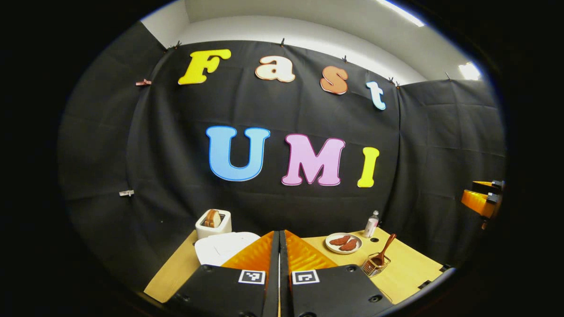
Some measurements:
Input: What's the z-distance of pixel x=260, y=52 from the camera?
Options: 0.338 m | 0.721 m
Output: 0.721 m
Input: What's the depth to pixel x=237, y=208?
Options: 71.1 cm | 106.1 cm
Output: 71.1 cm
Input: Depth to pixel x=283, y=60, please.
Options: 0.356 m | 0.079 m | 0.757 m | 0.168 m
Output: 0.757 m
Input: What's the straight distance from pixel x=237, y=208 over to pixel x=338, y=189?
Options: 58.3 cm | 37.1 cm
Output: 58.3 cm
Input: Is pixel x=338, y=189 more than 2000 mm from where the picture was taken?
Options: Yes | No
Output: No
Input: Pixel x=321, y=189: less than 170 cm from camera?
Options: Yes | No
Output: Yes
